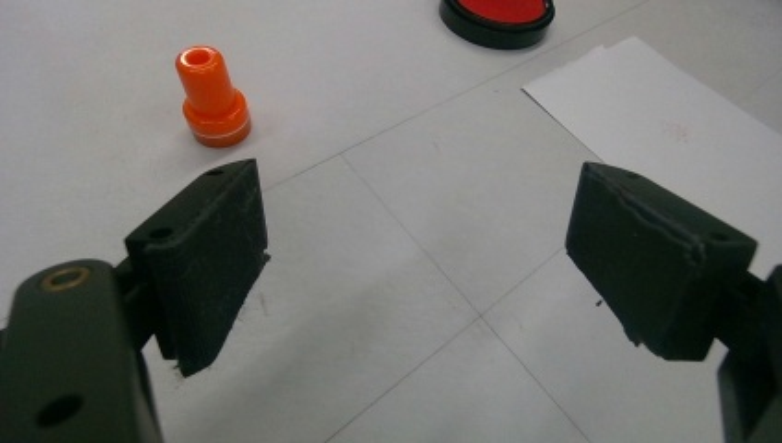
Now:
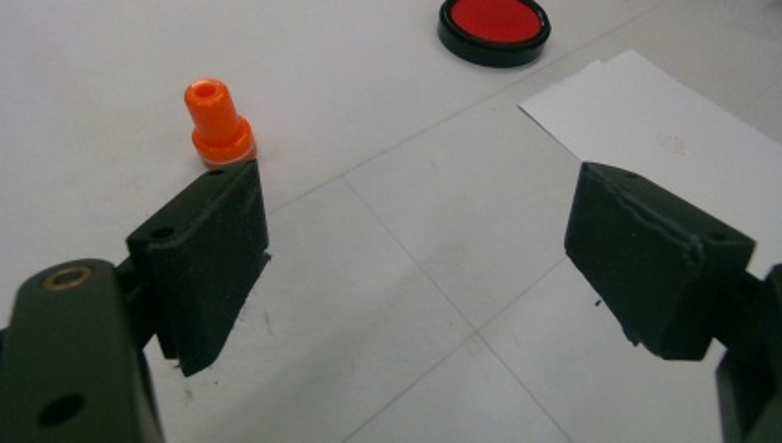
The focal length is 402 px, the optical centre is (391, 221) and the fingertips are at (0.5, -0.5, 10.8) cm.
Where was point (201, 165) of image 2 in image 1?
[192, 139]
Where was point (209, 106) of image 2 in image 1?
[202, 75]
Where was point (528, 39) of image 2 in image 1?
[531, 21]
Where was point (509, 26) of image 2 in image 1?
[513, 6]
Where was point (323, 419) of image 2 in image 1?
[322, 404]
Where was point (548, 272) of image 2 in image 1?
[552, 256]
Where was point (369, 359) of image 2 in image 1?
[370, 341]
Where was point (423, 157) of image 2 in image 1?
[425, 137]
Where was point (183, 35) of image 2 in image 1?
[173, 3]
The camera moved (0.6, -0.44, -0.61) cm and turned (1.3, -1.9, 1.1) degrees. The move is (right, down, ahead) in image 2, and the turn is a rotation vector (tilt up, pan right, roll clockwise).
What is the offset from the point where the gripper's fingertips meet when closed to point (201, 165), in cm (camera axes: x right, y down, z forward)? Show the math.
In image 1: (192, 139)
Lens distortion: small, but the parallax is too slight for a reliable depth
Estimated depth ≈ 18.4 cm
Right of the camera = (x - centre x) × depth / focal length = (201 - 391) × 18.4 / 402 = -8.7 cm
Down from the camera = (y - centre y) × depth / focal length = (165 - 221) × 18.4 / 402 = -2.6 cm
Offset = (right, down, depth) - fingertips = (-8.7, -2.6, 18.4) - (0.5, -0.5, 10.8) = (-9.2, -2.1, 7.6) cm
Between the fingers? no
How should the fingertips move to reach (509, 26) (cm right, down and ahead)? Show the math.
In image 1: (513, 6)
Lens distortion: small
Corrected for the turn = (513, 6) rotated by (-1.3, 1.9, -1.1) degrees = (522, 13)
Parallax in x = 522 - 509 = 13 px
Pixels from centre = 522 - 391 = 131 px
Depth = (focal length × move right - pixels from centre × move ahead) / parallax = (402 × 0.6 - 131 × (-0.61)) / 13 = (241.2 - (-79.91)) / 13 = 321.11 / 13 = 24.7 cm
Right of the camera ≈ 7.4 cm
Down from the camera ≈ -12.1 cm
Offset = (right, down, depth) - fingertips = (7.4, -12.1, 24.7) - (0.5, -0.5, 10.8) = (6.9, -11.6, 13.9) cm
Between the fingers? no
